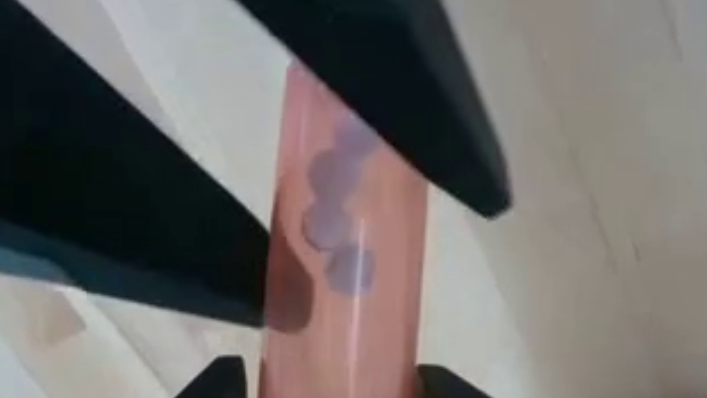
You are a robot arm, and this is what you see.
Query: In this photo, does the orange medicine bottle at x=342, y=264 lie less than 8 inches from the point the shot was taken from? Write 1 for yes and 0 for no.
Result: 1
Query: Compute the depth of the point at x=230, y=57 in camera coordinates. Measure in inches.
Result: 11.4 inches
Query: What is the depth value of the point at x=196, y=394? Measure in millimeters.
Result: 87 millimeters
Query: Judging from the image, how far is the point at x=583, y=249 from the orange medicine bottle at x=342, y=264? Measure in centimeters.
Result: 24.0 centimeters
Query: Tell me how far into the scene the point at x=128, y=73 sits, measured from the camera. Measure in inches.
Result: 11.6 inches
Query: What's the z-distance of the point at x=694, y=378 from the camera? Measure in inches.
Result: 13.5 inches
